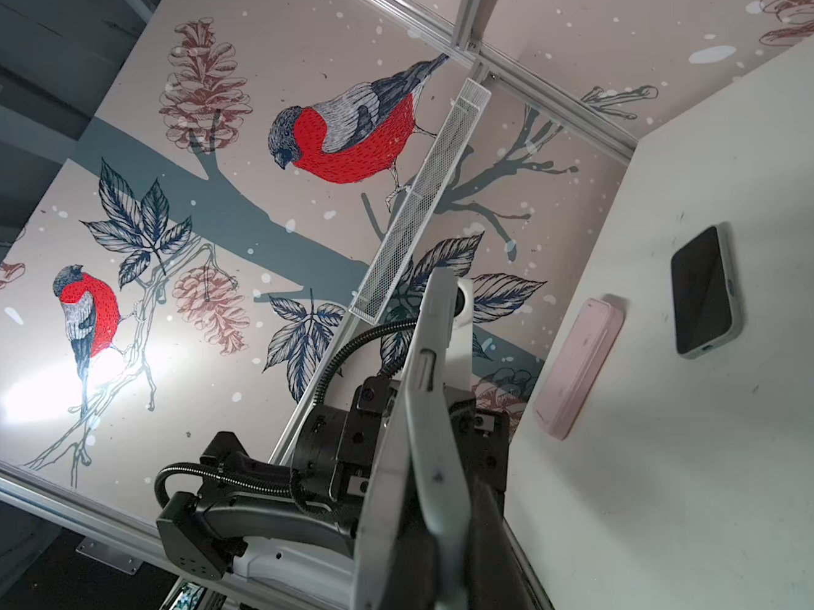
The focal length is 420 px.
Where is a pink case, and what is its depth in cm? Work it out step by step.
Pixel: (561, 395)
Edges: (544, 430), (608, 303)
Size in the image = sqrt((608 - 544)**2 + (430 - 303)**2) = 142 px
Actual size ~ 19.9 cm
Depth = focal length * actual size / size in the image = 420 * 19.9 / 142 = 58.9 cm
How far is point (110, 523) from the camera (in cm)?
71.2
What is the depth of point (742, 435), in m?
0.358
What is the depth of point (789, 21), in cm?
52.4
